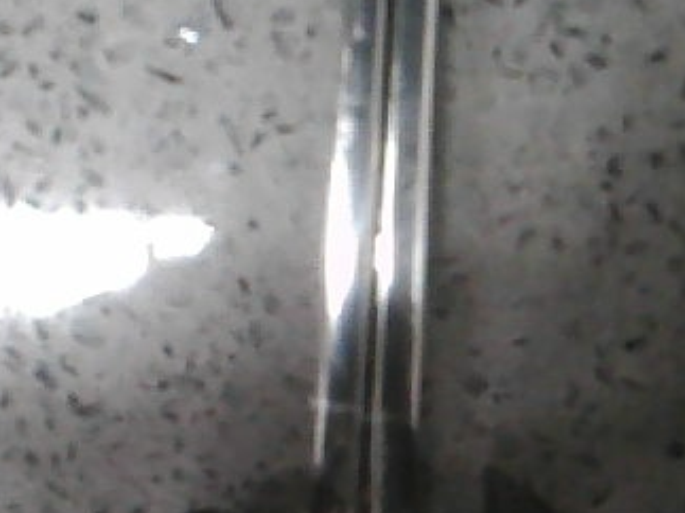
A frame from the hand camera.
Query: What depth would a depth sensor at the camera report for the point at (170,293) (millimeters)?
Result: 119 millimetres
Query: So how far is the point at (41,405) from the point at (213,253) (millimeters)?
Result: 27 millimetres
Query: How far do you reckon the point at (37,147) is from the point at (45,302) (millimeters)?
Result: 18 millimetres
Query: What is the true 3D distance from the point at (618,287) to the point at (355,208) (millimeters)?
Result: 32 millimetres
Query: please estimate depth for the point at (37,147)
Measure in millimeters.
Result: 115 millimetres
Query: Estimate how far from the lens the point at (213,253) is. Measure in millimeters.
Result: 118 millimetres
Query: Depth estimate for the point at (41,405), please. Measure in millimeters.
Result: 122 millimetres
